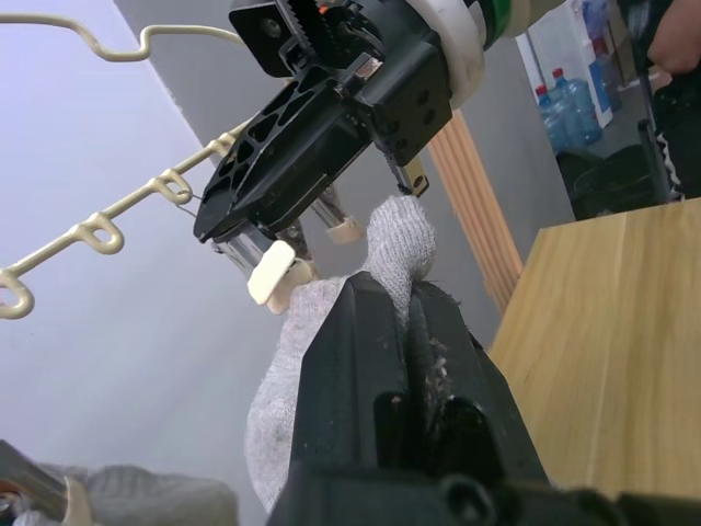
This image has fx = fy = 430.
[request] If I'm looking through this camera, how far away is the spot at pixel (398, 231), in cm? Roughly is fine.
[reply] 9 centimetres or so.
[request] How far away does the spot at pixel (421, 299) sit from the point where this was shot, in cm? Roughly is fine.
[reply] 8 centimetres.
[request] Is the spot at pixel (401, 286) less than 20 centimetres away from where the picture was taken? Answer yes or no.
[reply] Yes
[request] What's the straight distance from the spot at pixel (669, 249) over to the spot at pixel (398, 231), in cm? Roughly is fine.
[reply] 40 centimetres or so.
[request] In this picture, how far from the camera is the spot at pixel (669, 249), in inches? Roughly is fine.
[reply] Its depth is about 15 inches.
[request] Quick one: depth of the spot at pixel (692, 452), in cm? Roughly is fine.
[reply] It's roughly 24 centimetres from the lens.
